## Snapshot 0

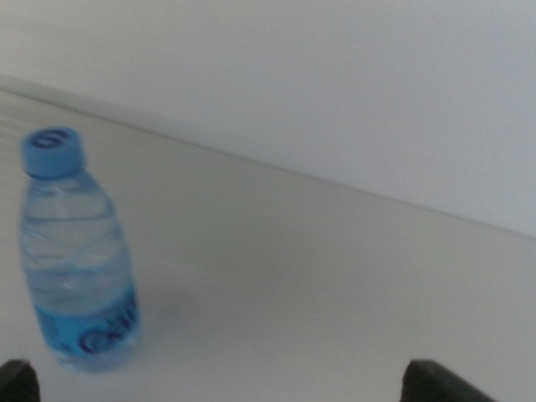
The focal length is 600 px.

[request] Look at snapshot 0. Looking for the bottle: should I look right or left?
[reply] left
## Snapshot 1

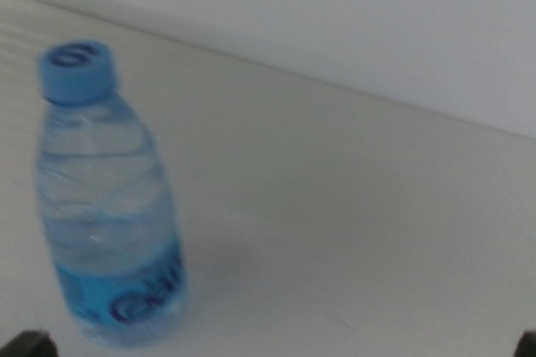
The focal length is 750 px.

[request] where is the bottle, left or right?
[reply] left
